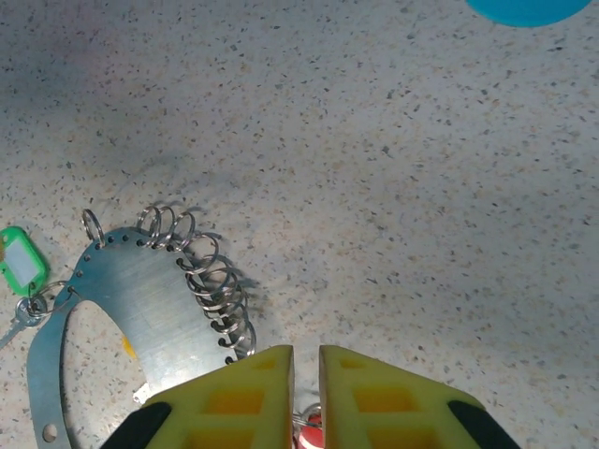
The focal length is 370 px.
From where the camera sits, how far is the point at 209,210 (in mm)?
203

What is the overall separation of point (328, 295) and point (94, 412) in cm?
13.9

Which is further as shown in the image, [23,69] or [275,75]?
[23,69]

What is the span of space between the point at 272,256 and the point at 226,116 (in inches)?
3.43

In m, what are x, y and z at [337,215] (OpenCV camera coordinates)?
(0.019, -0.007, 0.190)

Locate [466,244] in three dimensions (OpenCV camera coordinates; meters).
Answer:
(0.080, 0.008, 0.177)

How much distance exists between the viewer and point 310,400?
17.6 centimetres

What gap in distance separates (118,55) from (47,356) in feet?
0.61

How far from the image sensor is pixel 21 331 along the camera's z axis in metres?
0.21

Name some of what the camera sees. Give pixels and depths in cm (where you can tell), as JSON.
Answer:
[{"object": "keyring", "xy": [141, 299]}, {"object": "red-tagged key", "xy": [314, 435], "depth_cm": 17.1}]

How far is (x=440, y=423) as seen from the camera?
0.06m

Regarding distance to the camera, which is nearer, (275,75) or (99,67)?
(275,75)

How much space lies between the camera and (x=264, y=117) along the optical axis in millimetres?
208

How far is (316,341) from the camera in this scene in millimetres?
180

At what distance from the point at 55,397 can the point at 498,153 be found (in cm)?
26.5

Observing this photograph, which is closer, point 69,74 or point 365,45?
point 365,45

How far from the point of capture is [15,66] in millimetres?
245

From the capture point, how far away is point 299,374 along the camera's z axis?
0.586 feet
